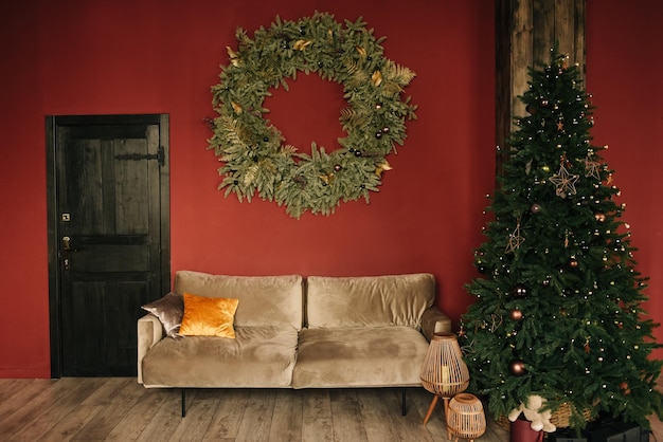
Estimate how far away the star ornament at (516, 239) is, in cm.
321.3
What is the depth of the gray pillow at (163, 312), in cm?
383.0
